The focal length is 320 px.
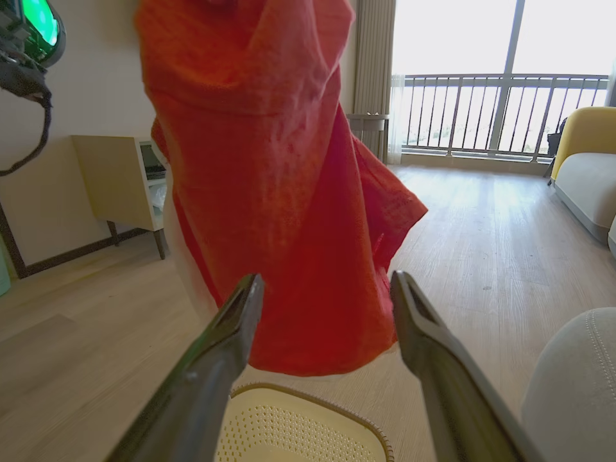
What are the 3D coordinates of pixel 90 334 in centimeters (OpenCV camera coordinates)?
(-64.4, 30.7, 95.8)

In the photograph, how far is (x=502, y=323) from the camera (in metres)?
0.959

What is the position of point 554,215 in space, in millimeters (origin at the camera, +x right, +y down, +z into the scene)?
(1516, -93, 1870)

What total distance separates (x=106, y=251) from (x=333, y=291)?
5.475ft

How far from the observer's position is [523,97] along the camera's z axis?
2996mm

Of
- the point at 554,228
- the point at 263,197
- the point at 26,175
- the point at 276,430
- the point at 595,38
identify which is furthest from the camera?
the point at 595,38

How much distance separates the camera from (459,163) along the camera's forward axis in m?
3.355

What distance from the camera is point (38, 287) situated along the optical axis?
122.7cm

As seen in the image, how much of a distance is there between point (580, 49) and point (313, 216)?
151.43 inches

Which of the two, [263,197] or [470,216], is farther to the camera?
[470,216]

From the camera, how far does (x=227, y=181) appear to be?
148 mm

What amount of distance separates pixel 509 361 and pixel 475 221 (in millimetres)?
1172

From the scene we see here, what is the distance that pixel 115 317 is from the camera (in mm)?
1033

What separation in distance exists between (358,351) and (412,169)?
136.92 inches

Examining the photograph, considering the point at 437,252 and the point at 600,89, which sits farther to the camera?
the point at 600,89

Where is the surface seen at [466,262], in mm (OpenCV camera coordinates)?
(682, 137, 1335)

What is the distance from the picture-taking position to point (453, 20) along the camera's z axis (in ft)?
10.052

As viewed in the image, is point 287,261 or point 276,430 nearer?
point 287,261

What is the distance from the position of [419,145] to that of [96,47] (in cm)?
314.3

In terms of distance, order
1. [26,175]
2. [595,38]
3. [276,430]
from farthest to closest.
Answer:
[595,38] → [26,175] → [276,430]

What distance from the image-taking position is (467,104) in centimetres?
325.1

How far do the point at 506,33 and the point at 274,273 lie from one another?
12.586ft

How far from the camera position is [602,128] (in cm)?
205.6
